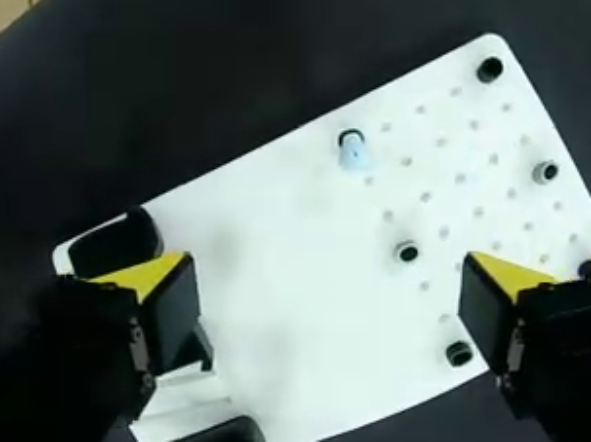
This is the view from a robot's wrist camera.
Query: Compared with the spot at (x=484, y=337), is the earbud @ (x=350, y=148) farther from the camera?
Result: Yes
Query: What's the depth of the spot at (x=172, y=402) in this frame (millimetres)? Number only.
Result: 221
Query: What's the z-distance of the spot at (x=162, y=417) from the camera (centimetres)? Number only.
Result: 22.3
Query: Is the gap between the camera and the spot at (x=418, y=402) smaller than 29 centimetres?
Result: Yes
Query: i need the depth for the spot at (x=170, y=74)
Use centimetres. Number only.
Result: 22.5
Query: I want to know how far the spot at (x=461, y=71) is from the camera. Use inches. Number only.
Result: 7.4
